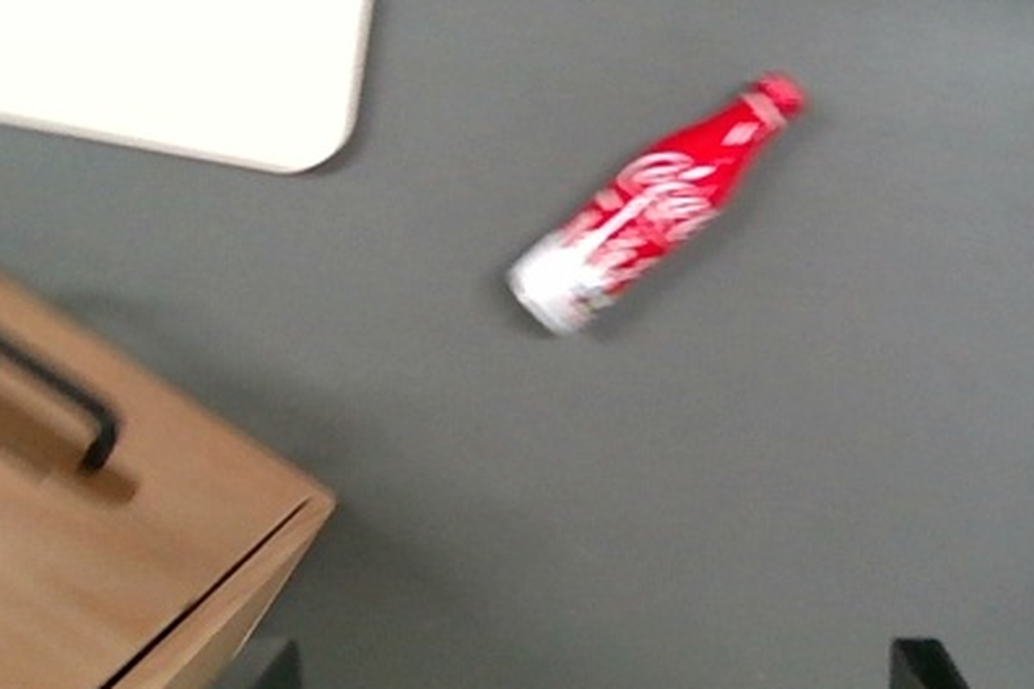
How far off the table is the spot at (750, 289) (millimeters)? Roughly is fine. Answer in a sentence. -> Measured up from the table, the spot at (750, 289) is at 0 mm.
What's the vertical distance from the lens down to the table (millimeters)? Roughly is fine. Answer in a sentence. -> The camera is 608 mm above the table.
